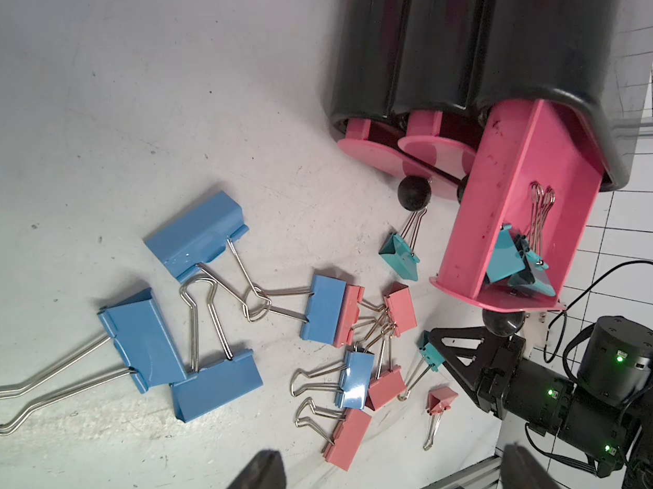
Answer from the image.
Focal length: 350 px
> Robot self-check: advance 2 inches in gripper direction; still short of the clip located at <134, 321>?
Yes.
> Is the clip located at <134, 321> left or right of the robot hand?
Pretty sure it's left.
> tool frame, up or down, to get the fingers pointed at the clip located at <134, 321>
Shift down.
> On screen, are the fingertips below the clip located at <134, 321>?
Yes.
